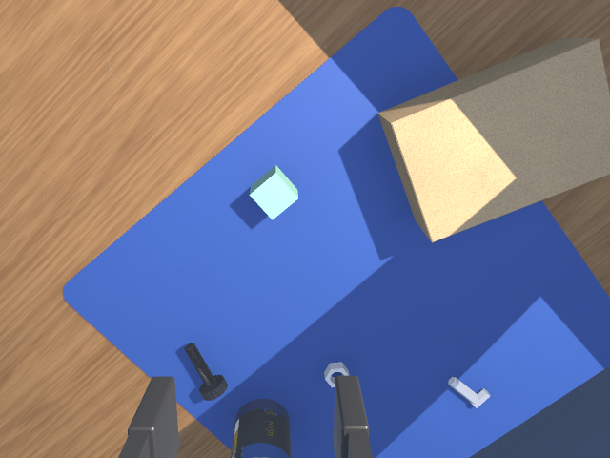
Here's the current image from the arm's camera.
Query: Depth check: which is nearer the camera, the box at pixel [503, 136] or the hex key at pixel [469, 392]?
Result: The box
Query: Camera-to-bolt at pixel [210, 381] range?
Result: 48.0 centimetres
Query: Which of the block at pixel [274, 192] and the nut at pixel [333, 369] is at the front, depth-wise?
Result: The block
Query: Estimate the camera's range to the point at [26, 61].
Result: 40.3 centimetres
Query: The point at [382, 412] — depth?
Result: 51.8 centimetres
Query: distance from the box at pixel [503, 136] to the hex key at pixel [469, 392]?
Result: 24.7 centimetres
